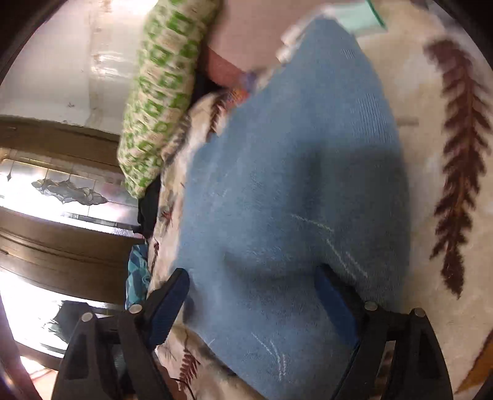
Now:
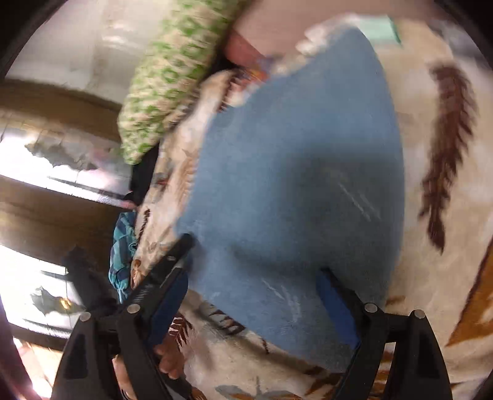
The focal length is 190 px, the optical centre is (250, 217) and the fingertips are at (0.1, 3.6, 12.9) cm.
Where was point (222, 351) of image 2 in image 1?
[226, 391]
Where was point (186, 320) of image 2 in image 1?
[194, 357]
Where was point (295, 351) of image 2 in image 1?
out of view
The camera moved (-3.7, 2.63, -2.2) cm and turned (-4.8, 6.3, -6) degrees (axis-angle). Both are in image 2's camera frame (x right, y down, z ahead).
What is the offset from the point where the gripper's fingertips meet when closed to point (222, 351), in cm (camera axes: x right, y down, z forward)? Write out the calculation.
In image 1: (226, 391)
Lens distortion: too large to triangulate
Depth ≈ 20.5 cm
Right of the camera ≈ -3.7 cm
Down from the camera ≈ 18.1 cm
Offset = (right, down, depth) - fingertips = (-3.7, 18.1, 20.5) - (0.1, 3.6, 12.9) = (-3.8, 14.5, 7.6) cm
Between the fingers? no
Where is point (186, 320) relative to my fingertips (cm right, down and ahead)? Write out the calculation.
In image 1: (194, 357)
Lens distortion: too large to triangulate
Depth ≈ 27.4 cm
Right of the camera ≈ -10.8 cm
Down from the camera ≈ 17.5 cm
Offset = (right, down, depth) - fingertips = (-10.8, 17.5, 27.4) - (0.1, 3.6, 12.9) = (-10.9, 13.9, 14.5) cm
Between the fingers? no
